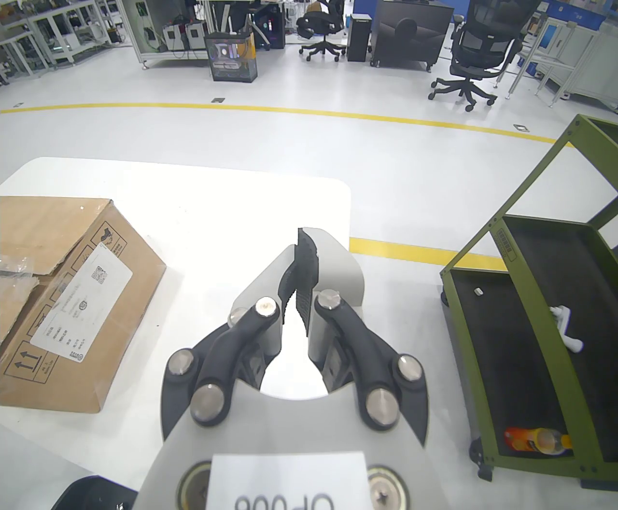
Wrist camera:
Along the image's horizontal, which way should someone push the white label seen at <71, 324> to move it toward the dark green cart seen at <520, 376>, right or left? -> Right
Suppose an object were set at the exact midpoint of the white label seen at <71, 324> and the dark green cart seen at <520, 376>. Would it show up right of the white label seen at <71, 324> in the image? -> Yes
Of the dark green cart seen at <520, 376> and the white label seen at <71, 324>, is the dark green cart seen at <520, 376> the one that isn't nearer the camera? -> Yes
